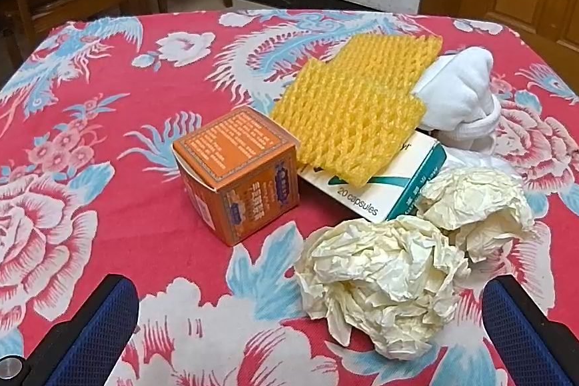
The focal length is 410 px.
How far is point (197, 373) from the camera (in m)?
0.156
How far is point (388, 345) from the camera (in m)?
0.150
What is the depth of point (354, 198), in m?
0.197
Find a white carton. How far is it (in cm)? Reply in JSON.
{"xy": [391, 192], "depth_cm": 18.7}
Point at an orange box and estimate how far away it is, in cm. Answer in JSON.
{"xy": [240, 162], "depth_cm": 19.0}
